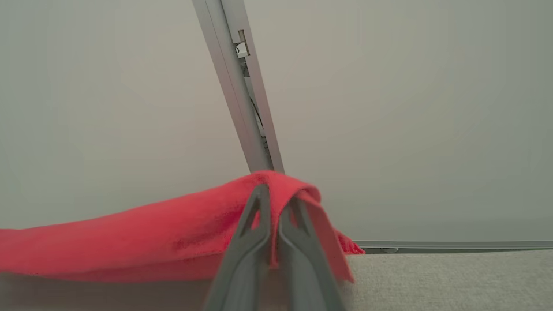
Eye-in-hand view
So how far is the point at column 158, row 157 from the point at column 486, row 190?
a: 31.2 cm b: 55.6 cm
b
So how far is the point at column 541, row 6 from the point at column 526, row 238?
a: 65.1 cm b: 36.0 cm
b
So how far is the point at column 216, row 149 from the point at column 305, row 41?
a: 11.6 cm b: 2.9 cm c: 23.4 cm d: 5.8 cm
c
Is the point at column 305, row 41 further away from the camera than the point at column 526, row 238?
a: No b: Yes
a
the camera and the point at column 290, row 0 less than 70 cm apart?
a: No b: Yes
b
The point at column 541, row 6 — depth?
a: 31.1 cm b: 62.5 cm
a
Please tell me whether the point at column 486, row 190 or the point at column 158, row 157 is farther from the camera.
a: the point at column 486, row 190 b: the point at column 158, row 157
b
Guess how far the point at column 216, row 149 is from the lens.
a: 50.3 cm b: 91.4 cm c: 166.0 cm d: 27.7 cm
a
